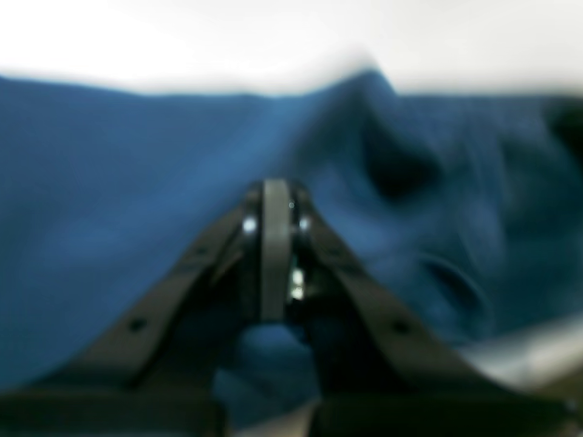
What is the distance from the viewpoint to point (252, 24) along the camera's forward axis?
166 millimetres

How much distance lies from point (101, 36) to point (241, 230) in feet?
0.380

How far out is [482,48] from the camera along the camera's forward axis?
21.7 cm

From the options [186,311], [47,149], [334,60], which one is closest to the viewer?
[186,311]

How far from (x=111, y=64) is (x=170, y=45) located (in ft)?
0.091

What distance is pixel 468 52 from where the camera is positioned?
0.213m

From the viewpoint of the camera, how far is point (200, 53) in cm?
15.3

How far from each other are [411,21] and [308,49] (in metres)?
0.071

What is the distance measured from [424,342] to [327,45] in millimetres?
164

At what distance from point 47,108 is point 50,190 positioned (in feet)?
0.117

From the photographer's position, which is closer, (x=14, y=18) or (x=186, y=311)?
(x=186, y=311)

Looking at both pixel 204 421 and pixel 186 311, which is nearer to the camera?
pixel 204 421

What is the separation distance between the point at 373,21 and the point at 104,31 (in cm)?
14.0

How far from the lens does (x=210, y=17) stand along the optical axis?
0.512 feet

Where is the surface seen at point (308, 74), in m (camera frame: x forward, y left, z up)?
(0.172, -0.008, 0.074)

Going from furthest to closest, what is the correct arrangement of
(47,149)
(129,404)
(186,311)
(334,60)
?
(334,60) > (47,149) > (186,311) > (129,404)

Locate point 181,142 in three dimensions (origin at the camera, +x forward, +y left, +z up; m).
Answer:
(0.137, 0.047, 0.032)

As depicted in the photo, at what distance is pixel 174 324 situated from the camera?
0.206ft

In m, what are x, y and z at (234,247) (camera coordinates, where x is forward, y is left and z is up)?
(0.091, 0.016, -0.008)

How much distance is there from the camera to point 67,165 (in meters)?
0.122

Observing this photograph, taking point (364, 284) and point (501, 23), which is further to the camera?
point (501, 23)

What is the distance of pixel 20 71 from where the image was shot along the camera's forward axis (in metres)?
0.127

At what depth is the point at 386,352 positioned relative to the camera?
5.7cm
